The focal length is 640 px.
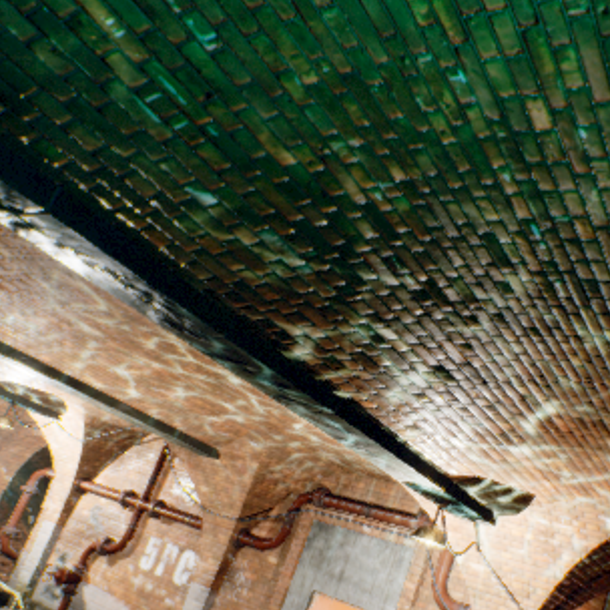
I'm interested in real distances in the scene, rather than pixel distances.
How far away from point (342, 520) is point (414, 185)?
7.87 m

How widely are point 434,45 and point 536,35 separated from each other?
33 centimetres

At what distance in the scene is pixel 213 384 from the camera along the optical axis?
7.85 m

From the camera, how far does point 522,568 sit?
7097 mm

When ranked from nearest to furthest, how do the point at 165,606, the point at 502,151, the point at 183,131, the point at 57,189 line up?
the point at 502,151 → the point at 183,131 → the point at 57,189 → the point at 165,606

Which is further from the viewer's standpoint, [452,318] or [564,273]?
[452,318]

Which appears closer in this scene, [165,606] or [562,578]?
[562,578]

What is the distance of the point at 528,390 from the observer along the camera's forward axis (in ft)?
14.0

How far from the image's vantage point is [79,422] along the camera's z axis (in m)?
13.6

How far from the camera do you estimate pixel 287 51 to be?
2457 millimetres

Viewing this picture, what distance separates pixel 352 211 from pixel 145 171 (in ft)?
3.15

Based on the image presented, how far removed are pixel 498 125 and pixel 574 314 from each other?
1.31 m

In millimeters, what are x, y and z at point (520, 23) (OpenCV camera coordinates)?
(644, -802, 1991)

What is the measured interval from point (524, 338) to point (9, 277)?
5.10 m

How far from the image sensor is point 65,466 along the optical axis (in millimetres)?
14350

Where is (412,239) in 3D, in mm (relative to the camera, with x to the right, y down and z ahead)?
(534, -293, 3174)

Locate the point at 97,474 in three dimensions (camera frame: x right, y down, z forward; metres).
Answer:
(-4.47, 3.80, 14.28)

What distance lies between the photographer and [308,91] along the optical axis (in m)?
2.58

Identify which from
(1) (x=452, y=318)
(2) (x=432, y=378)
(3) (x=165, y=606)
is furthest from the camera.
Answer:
(3) (x=165, y=606)

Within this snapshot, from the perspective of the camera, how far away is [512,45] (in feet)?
6.78

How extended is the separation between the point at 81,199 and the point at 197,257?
0.62 meters

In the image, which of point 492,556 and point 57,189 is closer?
point 57,189

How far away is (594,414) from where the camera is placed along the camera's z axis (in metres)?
4.26
